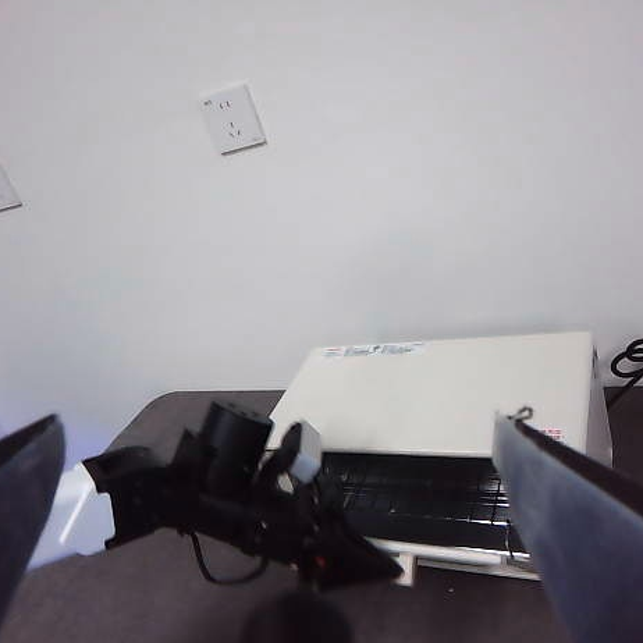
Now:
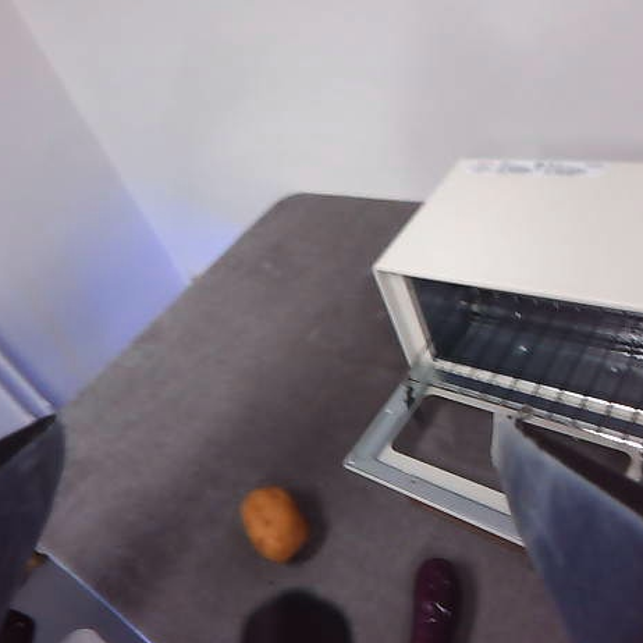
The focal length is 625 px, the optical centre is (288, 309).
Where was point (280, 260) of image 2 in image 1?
hidden
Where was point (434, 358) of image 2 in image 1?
hidden
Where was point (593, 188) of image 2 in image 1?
[421, 362]
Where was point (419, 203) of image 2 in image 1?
[283, 391]
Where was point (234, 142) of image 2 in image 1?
[105, 351]
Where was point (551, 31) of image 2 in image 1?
[369, 245]
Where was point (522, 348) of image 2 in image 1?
[392, 510]
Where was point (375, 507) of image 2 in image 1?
out of view
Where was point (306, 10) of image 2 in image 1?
[169, 235]
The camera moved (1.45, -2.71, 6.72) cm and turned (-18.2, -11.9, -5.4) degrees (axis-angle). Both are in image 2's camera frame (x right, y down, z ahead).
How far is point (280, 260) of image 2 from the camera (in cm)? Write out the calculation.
Same point in image 1: hidden, so can't triangulate
Depth ≈ 110.7 cm
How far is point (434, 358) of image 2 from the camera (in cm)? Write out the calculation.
Same point in image 1: hidden, so can't triangulate
Depth ≈ 74.4 cm
